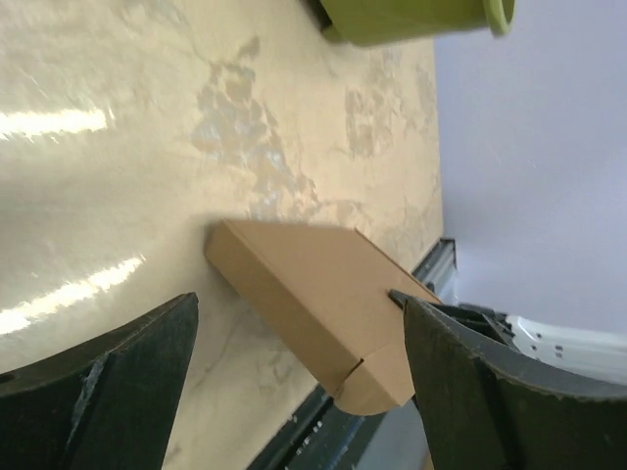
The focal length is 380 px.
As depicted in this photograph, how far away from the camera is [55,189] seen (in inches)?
7.42

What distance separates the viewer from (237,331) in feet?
0.99

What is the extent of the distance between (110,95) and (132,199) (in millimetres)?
58

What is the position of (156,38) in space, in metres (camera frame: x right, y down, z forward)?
(-0.100, -0.122, 0.232)

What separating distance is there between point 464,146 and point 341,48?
0.46m

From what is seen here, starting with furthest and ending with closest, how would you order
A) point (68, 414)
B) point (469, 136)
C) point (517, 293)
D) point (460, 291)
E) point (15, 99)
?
1. point (460, 291)
2. point (517, 293)
3. point (469, 136)
4. point (15, 99)
5. point (68, 414)

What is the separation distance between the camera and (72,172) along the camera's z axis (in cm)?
19.5

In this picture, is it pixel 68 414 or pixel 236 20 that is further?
pixel 236 20

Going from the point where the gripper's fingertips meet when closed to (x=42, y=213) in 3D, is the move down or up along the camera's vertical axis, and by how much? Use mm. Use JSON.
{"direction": "up", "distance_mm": 36}

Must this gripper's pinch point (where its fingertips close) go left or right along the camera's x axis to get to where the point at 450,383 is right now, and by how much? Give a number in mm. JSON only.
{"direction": "right", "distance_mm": 41}

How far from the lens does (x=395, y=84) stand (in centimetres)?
55.8

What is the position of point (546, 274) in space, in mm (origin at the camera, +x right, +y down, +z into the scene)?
(471, 76, 787)

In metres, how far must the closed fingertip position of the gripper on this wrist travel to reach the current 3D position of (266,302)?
0.09

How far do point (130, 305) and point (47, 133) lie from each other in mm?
101

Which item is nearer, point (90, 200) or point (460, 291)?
point (90, 200)

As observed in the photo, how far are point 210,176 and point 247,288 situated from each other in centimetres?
8.7

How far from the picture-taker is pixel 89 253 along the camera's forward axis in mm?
203

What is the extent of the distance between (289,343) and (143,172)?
0.13 metres

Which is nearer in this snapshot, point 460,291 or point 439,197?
point 439,197

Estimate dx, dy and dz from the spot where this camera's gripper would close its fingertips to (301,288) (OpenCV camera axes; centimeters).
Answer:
(-0.3, 0.6, 8.4)

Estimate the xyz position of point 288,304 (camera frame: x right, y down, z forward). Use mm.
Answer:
(-18, 39, 224)

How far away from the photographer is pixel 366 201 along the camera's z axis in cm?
49.2

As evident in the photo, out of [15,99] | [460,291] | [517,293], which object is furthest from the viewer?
[460,291]

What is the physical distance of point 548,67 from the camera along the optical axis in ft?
2.22

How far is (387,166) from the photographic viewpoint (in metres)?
0.55

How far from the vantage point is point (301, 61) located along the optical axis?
35.9 centimetres

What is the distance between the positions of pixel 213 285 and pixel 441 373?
20.8 centimetres
